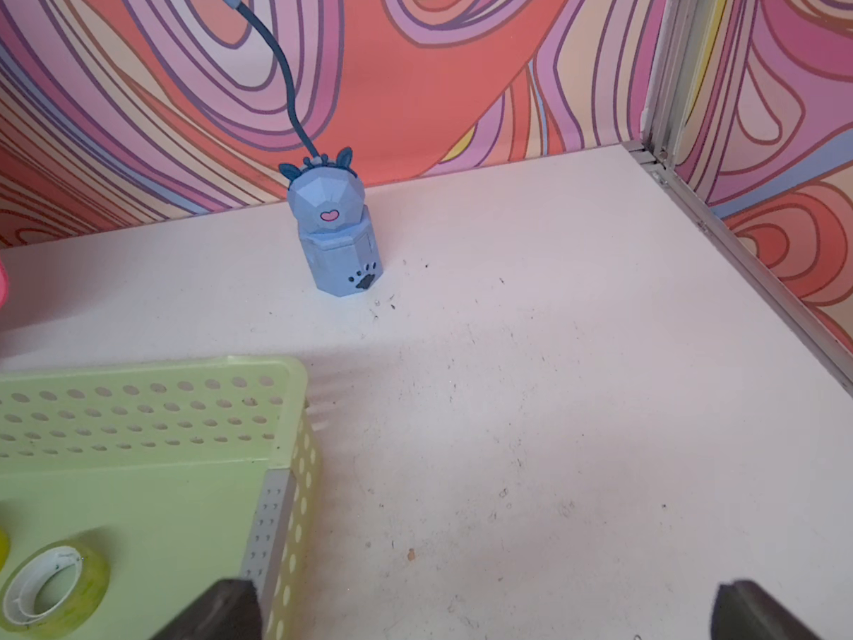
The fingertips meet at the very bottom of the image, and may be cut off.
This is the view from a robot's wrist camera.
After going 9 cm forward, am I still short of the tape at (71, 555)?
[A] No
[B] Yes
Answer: [B]
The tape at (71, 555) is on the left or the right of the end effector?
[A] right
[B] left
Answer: [B]
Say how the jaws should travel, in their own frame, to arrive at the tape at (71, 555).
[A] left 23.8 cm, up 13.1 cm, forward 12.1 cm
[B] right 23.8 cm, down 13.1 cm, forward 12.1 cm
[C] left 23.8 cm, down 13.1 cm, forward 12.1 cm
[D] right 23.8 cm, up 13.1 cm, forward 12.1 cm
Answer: [C]
